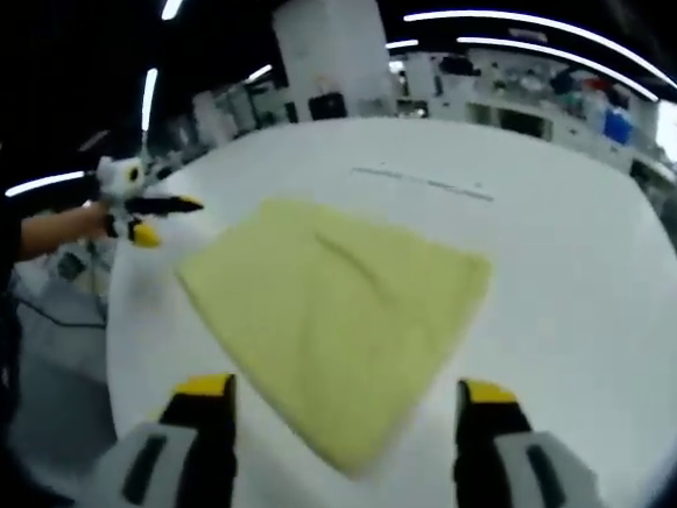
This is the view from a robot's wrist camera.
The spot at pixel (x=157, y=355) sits 8 in from the camera.
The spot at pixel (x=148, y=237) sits 10 in from the camera.
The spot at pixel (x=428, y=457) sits 4 in from the camera.
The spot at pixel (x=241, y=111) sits 187 in from the camera.
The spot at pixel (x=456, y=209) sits 12 in from the camera.
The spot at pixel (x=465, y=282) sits 8 in from the camera.
